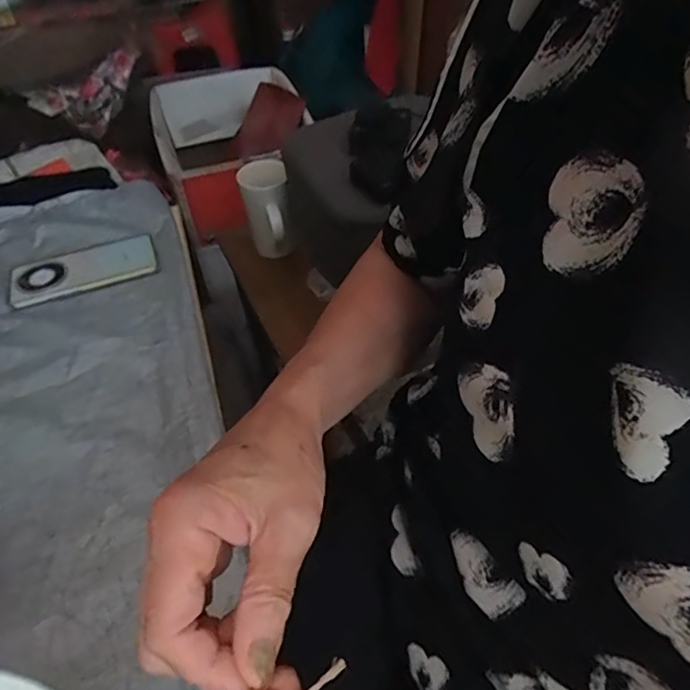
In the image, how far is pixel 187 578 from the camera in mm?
212

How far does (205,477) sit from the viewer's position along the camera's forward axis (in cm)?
23.2

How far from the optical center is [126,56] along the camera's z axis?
138.7cm

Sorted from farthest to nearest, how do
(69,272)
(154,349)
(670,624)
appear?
(69,272), (154,349), (670,624)

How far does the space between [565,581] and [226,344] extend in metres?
0.987

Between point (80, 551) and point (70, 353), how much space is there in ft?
0.686

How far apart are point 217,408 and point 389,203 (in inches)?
12.70

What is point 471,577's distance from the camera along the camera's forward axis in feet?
1.067

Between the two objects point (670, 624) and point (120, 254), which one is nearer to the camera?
point (670, 624)

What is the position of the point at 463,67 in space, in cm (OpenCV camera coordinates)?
(6.7, -15.6, 29.8)

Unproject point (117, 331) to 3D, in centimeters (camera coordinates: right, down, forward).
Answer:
(-23.6, -1.4, 54.3)

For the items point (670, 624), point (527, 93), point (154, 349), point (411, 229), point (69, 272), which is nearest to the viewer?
point (670, 624)

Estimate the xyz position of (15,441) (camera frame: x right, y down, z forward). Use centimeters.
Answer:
(-28.4, 8.3, 45.2)

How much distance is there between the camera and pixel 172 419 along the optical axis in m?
0.465

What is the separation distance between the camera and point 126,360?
1.696 feet

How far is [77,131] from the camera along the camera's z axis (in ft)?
3.949

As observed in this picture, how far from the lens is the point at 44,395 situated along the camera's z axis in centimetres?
48.7

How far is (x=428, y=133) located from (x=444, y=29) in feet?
4.147

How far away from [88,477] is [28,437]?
0.252ft

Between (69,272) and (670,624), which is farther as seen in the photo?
(69,272)

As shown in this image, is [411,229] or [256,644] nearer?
[256,644]

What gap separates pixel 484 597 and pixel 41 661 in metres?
0.281

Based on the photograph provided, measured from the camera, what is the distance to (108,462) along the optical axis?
434 mm
